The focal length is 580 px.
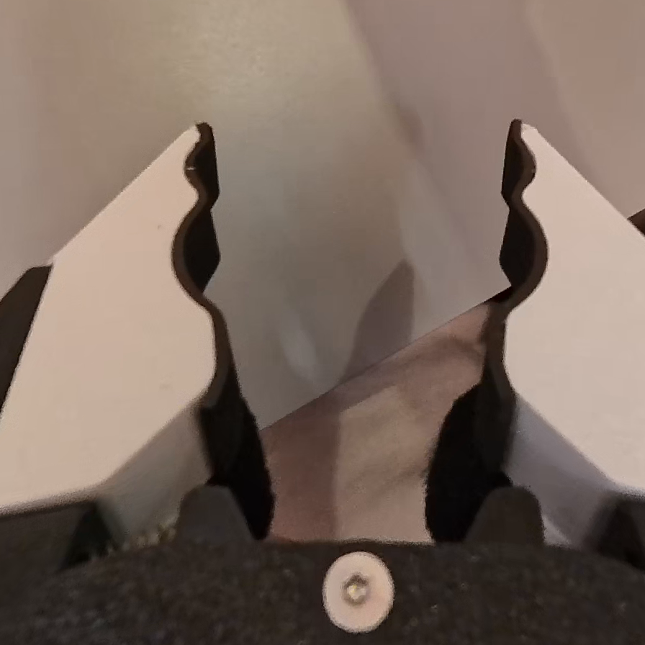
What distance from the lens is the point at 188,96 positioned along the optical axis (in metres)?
0.18

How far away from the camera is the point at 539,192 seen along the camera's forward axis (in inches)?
4.01

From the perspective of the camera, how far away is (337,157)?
7.50 inches

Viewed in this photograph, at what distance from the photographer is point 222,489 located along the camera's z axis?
67mm

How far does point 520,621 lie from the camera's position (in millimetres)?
54

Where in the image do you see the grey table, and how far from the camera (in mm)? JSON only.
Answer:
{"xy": [50, 96], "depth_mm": 167}

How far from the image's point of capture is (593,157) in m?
0.22

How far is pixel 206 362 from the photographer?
0.08m
